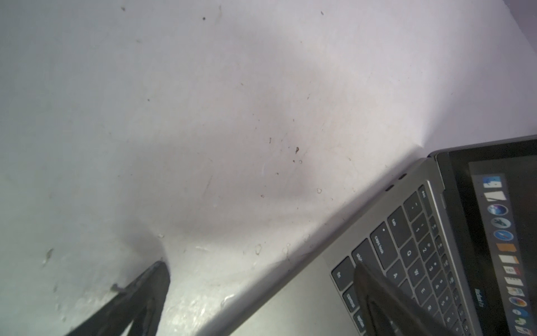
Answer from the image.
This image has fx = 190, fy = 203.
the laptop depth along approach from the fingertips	5.7cm
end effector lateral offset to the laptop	right 15.5cm
